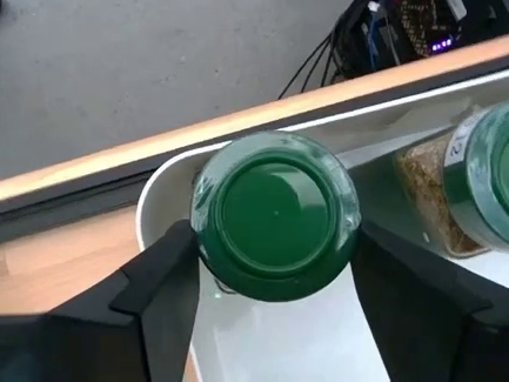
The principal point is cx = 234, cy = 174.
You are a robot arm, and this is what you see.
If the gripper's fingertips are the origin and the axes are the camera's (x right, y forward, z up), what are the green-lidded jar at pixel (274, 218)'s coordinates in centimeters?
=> (0.0, -1.5, 0.8)
